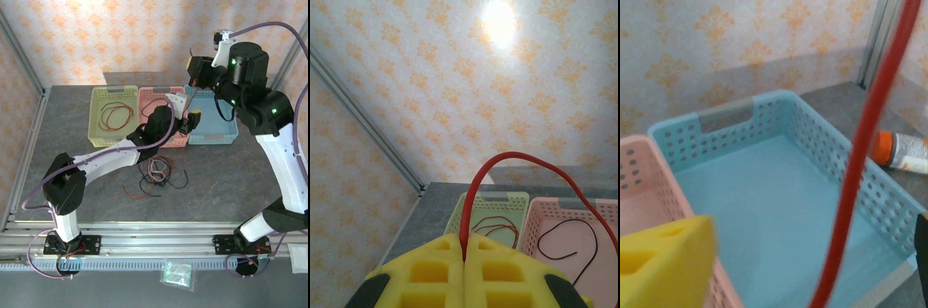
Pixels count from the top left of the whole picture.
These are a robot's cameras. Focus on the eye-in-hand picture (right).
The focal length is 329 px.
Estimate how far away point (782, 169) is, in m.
0.472
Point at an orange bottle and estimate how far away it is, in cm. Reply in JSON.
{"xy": [910, 152], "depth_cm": 48.5}
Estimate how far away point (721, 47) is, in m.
0.495
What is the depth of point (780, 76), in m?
0.601
